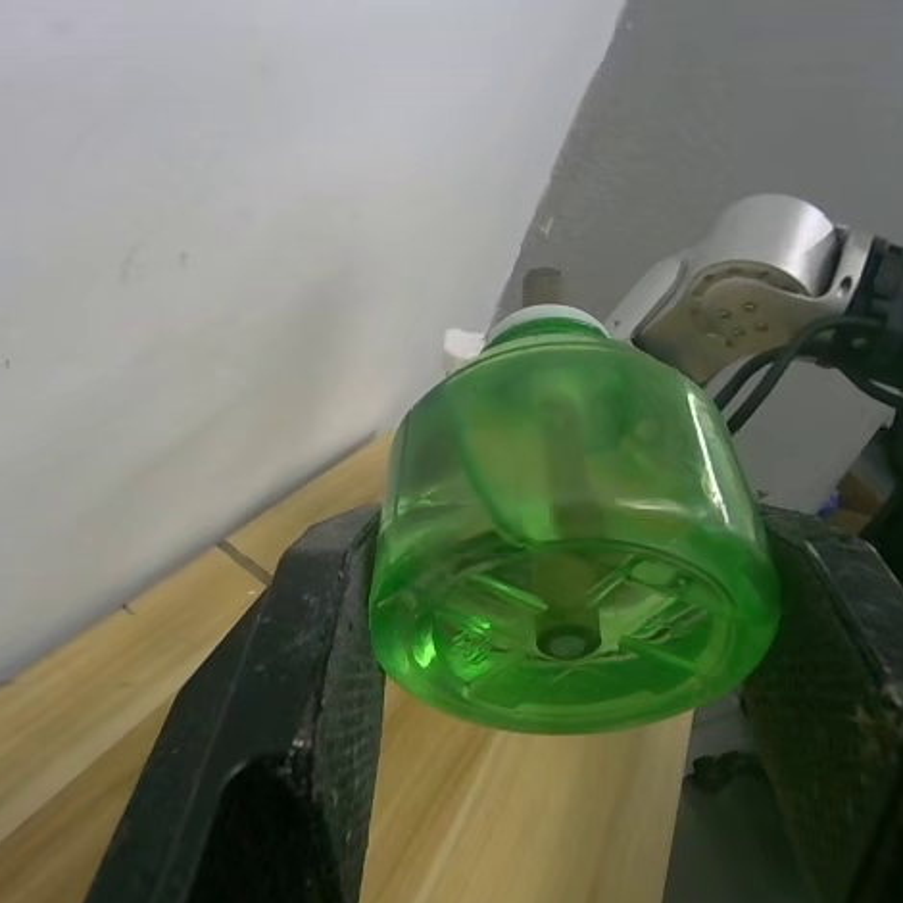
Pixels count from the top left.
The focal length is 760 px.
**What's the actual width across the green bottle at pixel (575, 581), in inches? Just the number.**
1.6

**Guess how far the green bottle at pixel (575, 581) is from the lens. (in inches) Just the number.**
3.0

